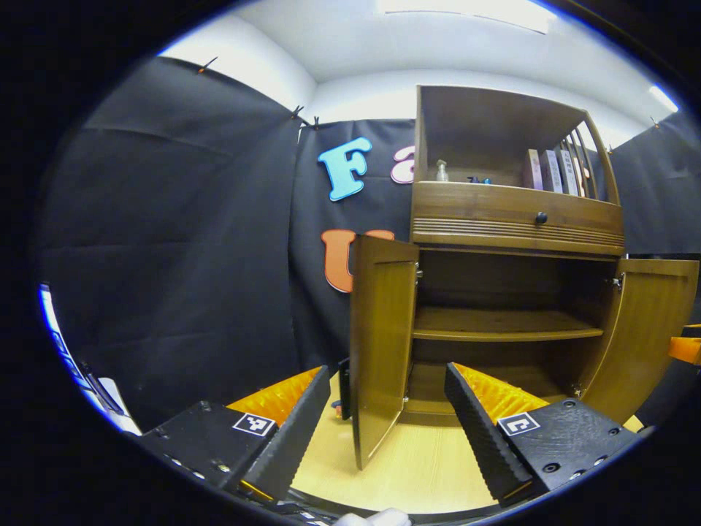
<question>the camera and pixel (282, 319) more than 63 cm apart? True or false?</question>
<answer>true</answer>
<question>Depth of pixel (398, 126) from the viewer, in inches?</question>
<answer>35.8 in</answer>
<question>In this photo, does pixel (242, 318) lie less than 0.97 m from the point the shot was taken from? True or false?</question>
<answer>true</answer>
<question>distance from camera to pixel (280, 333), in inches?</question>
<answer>36.0 in</answer>
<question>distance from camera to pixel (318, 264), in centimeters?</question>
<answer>99.0 cm</answer>
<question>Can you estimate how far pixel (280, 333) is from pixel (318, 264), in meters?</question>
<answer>0.371 m</answer>
